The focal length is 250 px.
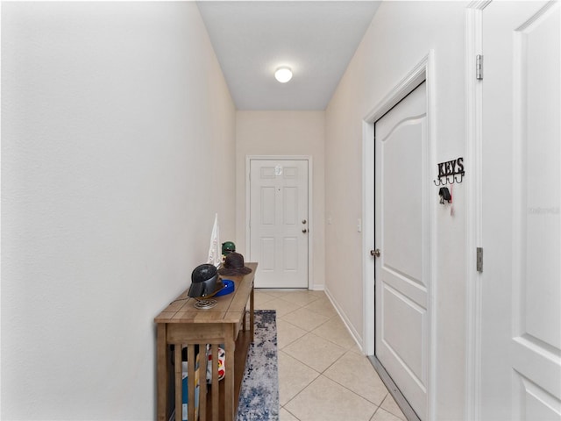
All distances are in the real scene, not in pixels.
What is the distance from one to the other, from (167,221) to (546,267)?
148cm

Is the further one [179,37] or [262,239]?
[262,239]

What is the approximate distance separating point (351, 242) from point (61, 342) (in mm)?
2170

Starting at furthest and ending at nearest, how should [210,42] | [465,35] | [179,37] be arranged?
[210,42] → [179,37] → [465,35]

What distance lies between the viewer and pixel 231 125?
3.28 m

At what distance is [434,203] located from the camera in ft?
4.00

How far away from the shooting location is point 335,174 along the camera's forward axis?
306cm

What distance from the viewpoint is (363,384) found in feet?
5.53

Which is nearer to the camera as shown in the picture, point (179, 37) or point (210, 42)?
point (179, 37)

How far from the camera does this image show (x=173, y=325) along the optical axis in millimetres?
1133

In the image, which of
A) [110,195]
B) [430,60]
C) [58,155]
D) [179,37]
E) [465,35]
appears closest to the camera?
[58,155]

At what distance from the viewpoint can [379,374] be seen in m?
1.78

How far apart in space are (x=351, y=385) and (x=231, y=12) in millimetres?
2774

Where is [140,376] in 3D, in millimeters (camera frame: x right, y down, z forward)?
(-571, 678, 1015)

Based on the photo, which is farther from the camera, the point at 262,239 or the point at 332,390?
the point at 262,239

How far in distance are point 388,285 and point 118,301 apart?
162 centimetres

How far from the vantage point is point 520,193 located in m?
0.81

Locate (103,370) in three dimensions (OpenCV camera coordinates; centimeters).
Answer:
(-57, 52, 80)

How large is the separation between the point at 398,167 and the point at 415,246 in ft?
1.72

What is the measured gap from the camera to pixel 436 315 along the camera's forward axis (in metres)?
1.20

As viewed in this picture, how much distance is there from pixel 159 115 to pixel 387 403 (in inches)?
81.8

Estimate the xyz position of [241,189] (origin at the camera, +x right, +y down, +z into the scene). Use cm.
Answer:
(-58, -32, 367)

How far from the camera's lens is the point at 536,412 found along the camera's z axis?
30.3 inches
